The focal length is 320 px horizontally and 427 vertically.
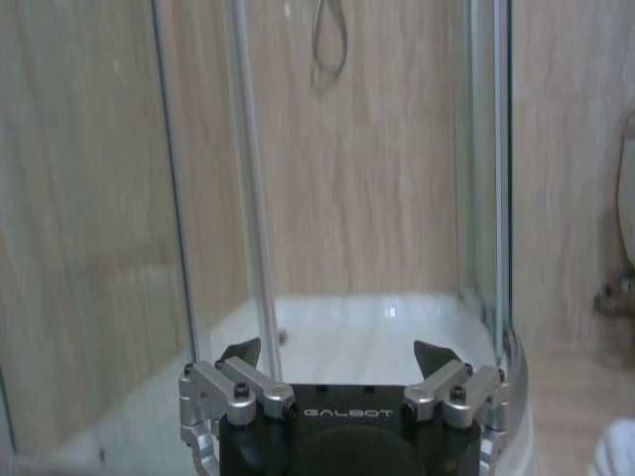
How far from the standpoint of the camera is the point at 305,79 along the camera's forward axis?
1.16 m

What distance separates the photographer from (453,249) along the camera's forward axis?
109.7 cm

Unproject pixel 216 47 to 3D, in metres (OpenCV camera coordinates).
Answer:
(-0.372, -0.523, 1.146)

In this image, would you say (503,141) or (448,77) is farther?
(448,77)

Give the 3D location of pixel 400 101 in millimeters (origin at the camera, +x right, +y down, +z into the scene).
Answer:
(268, -361, 1098)

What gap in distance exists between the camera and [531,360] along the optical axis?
992 mm

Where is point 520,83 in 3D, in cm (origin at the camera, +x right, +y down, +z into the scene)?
(62.0, -37.3, 100.2)

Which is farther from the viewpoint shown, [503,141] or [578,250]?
[578,250]

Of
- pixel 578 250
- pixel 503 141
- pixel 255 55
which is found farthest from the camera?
pixel 255 55

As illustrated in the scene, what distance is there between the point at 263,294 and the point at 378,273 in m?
0.77

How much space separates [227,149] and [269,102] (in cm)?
20.1

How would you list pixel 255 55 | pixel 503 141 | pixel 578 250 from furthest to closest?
pixel 255 55 > pixel 578 250 > pixel 503 141

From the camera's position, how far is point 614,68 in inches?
37.20

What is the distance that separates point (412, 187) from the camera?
111.6cm

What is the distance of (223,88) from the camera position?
46.59 inches

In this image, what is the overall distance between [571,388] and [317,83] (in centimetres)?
103.9

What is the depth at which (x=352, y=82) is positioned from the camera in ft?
3.70

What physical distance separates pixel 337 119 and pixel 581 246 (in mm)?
844

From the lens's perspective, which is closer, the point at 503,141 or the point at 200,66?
the point at 503,141

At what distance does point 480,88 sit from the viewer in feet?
3.18

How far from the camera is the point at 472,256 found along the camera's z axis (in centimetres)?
98.5

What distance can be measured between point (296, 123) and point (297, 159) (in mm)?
97

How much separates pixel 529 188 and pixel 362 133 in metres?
0.56
